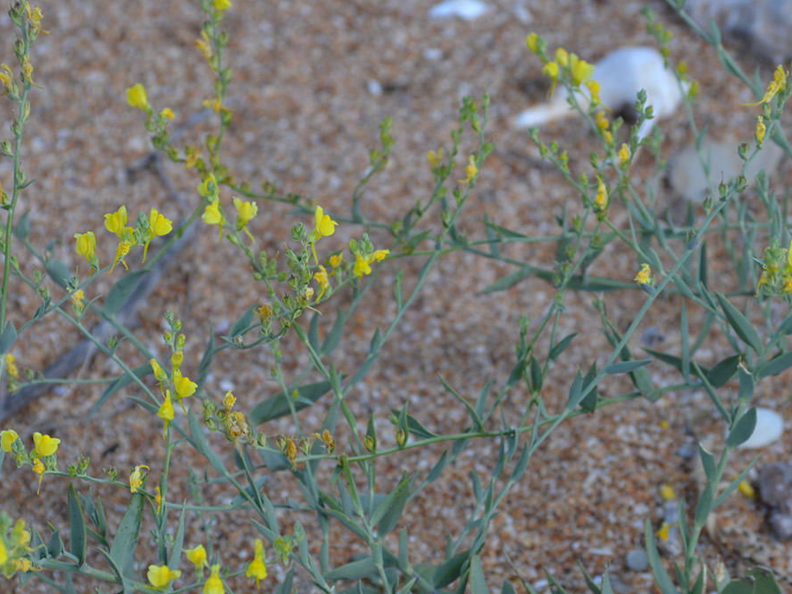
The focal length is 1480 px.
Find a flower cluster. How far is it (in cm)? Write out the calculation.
Position in the image: (177, 378)
Edges: (165, 436), (173, 315)
Size in the image = √((173 - 165)² + (436 - 315)²) = 121 px
Real size ≈ 4.7 cm
Distance from the camera = focal length · real size / size in the image = 1480 · 4.7 / 121 = 57.5 cm
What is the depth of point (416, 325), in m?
0.94
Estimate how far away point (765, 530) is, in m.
0.78
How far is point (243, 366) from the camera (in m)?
0.90
